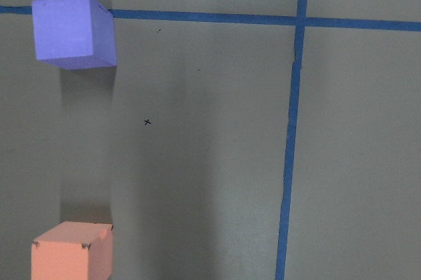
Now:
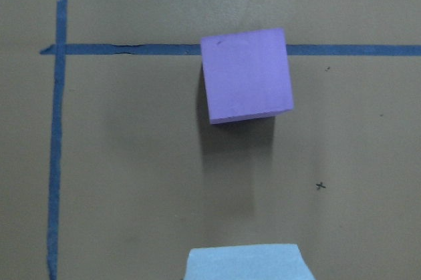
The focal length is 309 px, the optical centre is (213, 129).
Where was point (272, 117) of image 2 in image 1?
[113, 67]
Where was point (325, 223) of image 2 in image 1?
[149, 149]
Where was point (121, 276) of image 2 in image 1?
[2, 175]
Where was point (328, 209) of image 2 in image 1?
[151, 139]
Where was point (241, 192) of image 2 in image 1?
[88, 121]
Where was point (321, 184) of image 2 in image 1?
[148, 120]
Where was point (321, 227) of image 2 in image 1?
[145, 152]
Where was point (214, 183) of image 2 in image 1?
[68, 113]
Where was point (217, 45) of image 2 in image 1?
[43, 6]
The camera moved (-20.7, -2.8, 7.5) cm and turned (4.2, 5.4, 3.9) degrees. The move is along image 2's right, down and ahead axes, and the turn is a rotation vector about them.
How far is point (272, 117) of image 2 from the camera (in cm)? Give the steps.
Match in image 1: (113, 67)
Lens distortion: small
With the camera's turn undone = (113, 67) rotated by (-4.2, -5.4, -3.9) degrees = (78, 97)
Disparity in x = 78 - 272 = -194 px
Pixels from centre = 78 - 213 = -135 px
Depth = (focal length · move right - pixels from centre · move ahead) / disparity = (309 · (-20.7) - (-135) · 7.5) / (-194) = (-6396.3 - (-1012.5)) / (-194) = -5383.8 / (-194) = 27.8 cm
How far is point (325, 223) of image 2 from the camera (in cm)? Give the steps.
Match in image 1: (149, 149)
Lens distortion: small
With the camera's turn undone = (149, 149) rotated by (-4.2, -5.4, -3.9) degrees = (120, 178)
Disparity in x = 120 - 325 = -205 px
Pixels from centre = 120 - 213 = -93 px
Depth = (focal length · move right - pixels from centre · move ahead) / disparity = (309 · (-20.7) - (-93) · 7.5) / (-205) = (-6396.3 - (-697.5)) / (-205) = -5698.8 / (-205) = 27.8 cm
